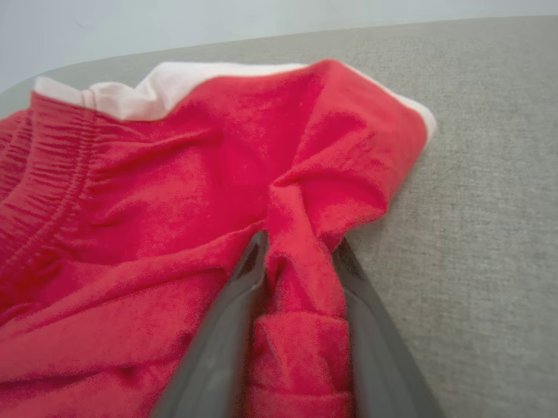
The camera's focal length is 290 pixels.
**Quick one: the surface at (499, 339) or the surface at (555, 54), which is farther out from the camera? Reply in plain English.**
That's the surface at (555, 54).

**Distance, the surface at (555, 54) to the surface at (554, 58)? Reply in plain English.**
Approximately 0.002 m.

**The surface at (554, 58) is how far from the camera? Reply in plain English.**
Around 0.115 m.

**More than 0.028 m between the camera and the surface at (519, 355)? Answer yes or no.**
yes

